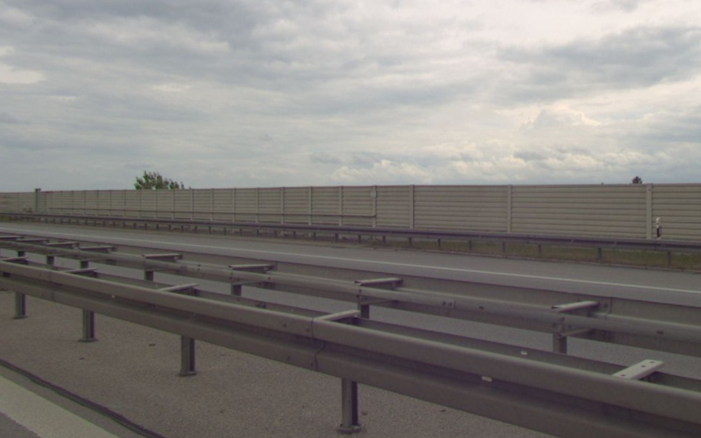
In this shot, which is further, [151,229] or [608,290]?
[151,229]

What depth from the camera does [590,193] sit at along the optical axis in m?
20.5

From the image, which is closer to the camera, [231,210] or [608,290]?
[608,290]

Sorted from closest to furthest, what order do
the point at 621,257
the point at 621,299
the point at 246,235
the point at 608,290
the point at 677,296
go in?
1. the point at 621,299
2. the point at 677,296
3. the point at 608,290
4. the point at 621,257
5. the point at 246,235

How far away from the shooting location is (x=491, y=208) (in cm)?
2325

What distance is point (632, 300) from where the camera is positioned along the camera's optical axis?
10.6m

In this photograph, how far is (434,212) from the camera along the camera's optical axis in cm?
2473

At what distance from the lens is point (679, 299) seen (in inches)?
421

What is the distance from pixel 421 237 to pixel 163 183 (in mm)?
31685

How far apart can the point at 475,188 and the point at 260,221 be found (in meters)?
12.4

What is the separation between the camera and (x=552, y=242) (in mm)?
19471

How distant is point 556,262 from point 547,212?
2678mm

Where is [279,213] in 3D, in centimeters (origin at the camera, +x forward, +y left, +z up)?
(3155, 307, 28)

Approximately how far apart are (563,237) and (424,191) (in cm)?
702

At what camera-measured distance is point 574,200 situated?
20.9m

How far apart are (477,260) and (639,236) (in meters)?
4.78

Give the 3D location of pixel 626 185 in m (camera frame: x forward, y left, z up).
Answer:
(19.61, -8.19, 0.94)

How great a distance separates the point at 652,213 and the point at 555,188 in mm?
3350

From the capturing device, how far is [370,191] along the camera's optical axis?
27.1 metres

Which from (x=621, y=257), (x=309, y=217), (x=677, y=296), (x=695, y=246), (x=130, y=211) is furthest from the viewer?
(x=130, y=211)

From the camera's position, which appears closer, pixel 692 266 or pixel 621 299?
pixel 621 299

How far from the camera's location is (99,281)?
13.2m

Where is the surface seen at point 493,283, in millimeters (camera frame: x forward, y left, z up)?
(13278, -2802, -1228)
